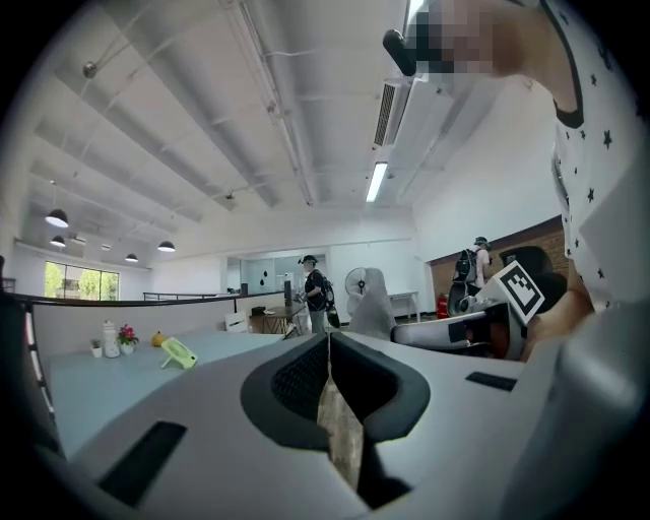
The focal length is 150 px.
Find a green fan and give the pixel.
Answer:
[178, 351]

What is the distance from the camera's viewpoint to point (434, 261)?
135.11 inches

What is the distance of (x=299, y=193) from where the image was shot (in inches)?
153.03

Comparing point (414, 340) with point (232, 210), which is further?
point (232, 210)

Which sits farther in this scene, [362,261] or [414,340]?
[362,261]

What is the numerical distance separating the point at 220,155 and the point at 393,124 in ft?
9.342

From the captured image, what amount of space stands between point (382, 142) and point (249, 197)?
3748 mm

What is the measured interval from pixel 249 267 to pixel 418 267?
6.029 meters

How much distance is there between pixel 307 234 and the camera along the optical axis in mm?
4266

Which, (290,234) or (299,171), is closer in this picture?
(299,171)

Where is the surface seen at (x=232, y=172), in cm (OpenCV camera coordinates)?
(-214.1, -192.9, 288.7)

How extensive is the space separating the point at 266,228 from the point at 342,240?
231.0cm

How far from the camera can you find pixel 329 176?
322.5cm

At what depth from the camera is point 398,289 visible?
3.763m

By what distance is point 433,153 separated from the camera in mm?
2155

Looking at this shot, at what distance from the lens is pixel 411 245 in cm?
391.0

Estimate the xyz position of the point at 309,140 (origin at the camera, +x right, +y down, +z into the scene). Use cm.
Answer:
(-30.6, -205.0, 230.4)

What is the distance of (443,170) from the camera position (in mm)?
2440
